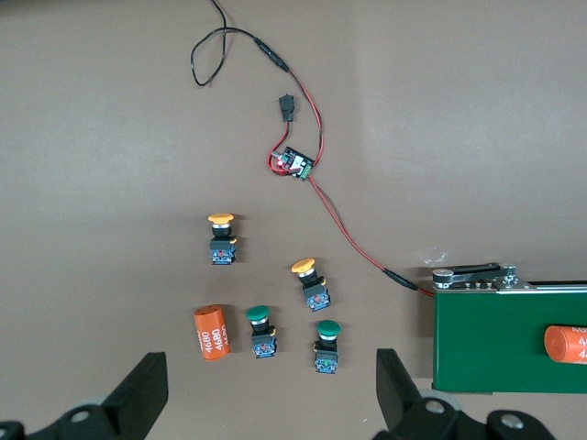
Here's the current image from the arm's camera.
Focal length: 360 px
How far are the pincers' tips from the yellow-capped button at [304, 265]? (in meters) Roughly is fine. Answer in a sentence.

I estimate 0.39 metres.

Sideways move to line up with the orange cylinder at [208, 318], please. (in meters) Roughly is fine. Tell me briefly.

0.13 metres left, approximately.

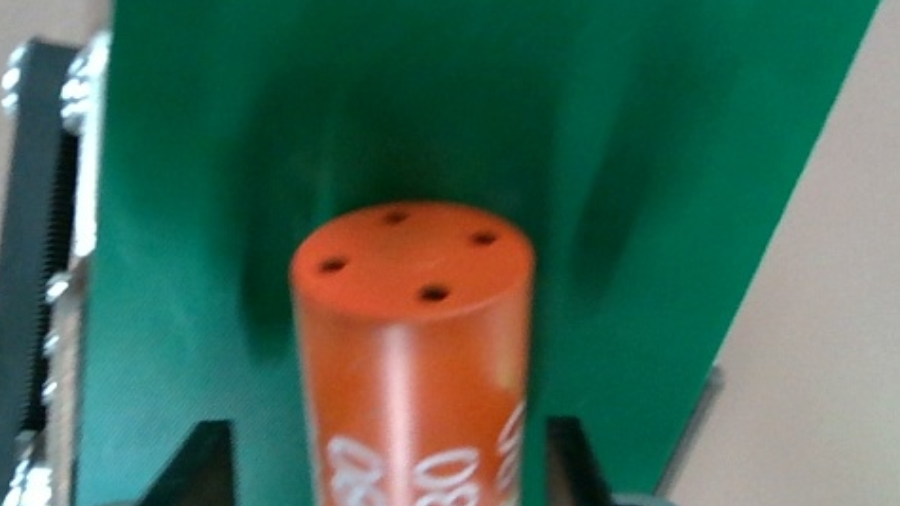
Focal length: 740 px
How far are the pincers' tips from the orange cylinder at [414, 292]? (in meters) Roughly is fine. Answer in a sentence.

I estimate 0.06 metres.

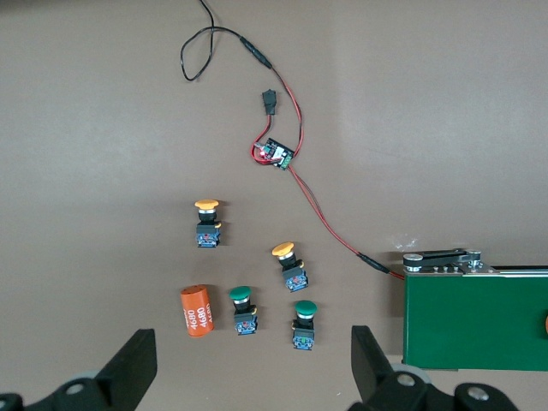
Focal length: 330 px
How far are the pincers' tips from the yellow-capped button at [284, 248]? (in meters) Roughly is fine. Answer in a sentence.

I estimate 0.39 metres.

